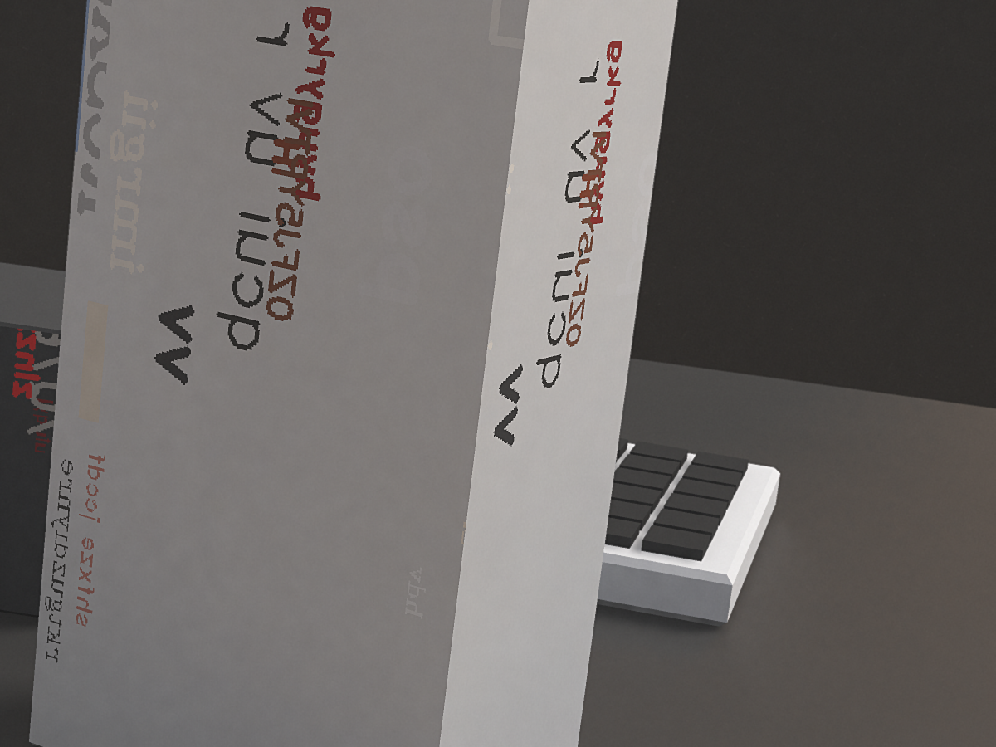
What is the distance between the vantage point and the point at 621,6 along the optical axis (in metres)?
0.372

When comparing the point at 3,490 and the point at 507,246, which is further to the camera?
the point at 3,490

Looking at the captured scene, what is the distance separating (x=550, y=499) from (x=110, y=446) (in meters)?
0.083

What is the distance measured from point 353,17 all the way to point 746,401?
0.487 metres

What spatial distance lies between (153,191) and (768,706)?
0.196 meters

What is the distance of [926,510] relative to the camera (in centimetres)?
68.8

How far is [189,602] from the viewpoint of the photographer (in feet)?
1.283

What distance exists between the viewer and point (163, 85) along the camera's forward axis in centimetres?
38.0

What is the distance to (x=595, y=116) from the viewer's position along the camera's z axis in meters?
0.372

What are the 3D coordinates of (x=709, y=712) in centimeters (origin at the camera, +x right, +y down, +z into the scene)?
(4.8, 7.7, 47.9)

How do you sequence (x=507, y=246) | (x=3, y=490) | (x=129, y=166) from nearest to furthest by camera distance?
(x=507, y=246), (x=129, y=166), (x=3, y=490)

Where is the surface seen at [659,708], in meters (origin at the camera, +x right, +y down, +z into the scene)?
(0.036, 0.076, 0.477)

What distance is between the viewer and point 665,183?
3.677 feet

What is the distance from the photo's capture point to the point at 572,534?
0.399 meters

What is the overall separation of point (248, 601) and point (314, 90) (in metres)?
0.093

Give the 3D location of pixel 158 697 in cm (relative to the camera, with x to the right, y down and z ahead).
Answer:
(-6.4, 6.1, 39.7)

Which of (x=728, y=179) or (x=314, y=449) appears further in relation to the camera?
(x=728, y=179)

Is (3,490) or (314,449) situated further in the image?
(3,490)

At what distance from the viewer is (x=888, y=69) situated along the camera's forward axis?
1.097 metres

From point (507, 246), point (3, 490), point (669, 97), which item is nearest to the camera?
point (507, 246)

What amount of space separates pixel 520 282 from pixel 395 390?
0.029 meters

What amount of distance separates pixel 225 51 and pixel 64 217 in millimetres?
811

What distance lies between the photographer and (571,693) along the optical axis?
0.414m
